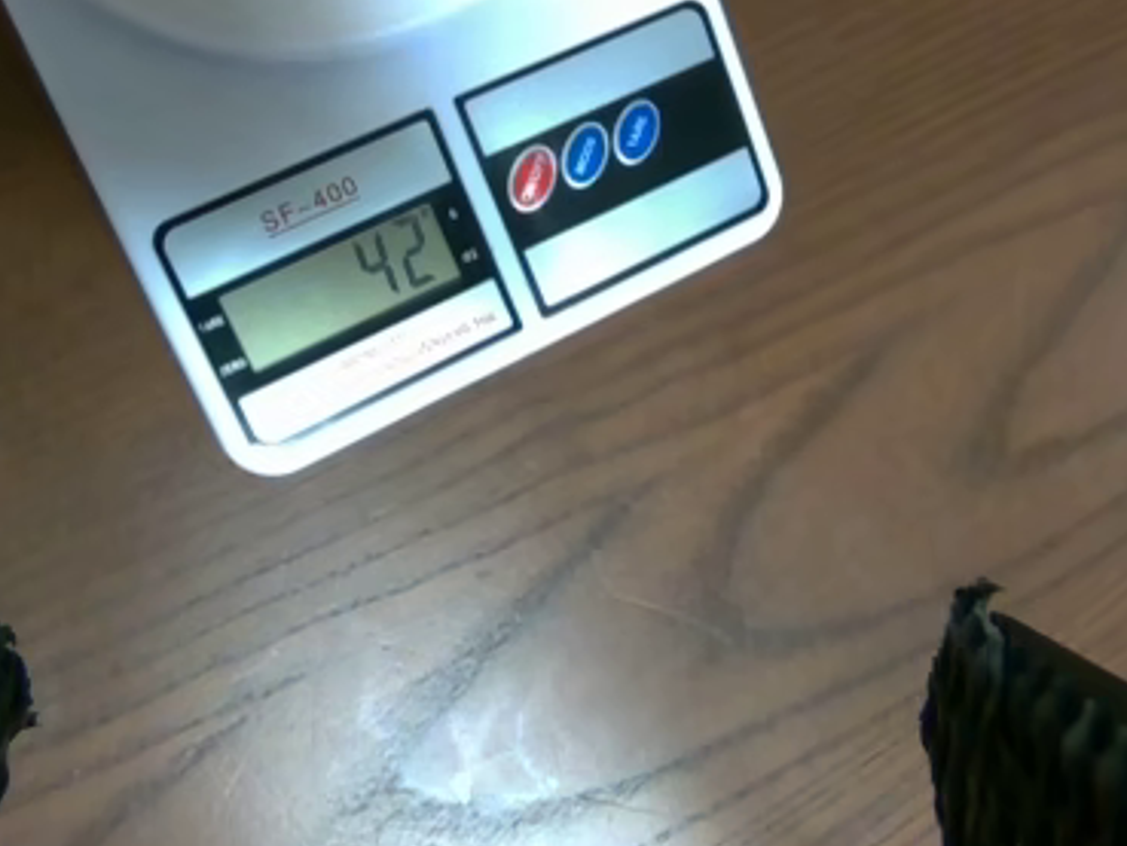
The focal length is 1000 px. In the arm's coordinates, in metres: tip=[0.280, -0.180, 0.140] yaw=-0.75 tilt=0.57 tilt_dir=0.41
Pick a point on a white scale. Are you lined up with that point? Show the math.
White scale: at (395, 209)
Spot straight below the gripper: (324, 494)
Offset right in the image ≈ 0.012 m
Offset up in the image ≈ 0.066 m
Image right, in the arm's axes = (cos(yaw), sin(yaw)) = (cos(-0.75), sin(-0.75)) = (0.732, -0.682)
Image up, in the arm's axes = (-sin(yaw), cos(yaw)) = (0.682, 0.732)
Move = offset right · image right + offset up · image up = 0.012 · (0.732, -0.682) + 0.066 · (0.682, 0.732) = (0.054, 0.040) m
Target = tip + move = (0.280, -0.180) + (0.054, 0.040) = (0.334, -0.140) m
Distance to move = √(0.054² + 0.040²) = 0.067 m
Lined up (within 0.02 m)? 0.067 ≥ 0.02, so no
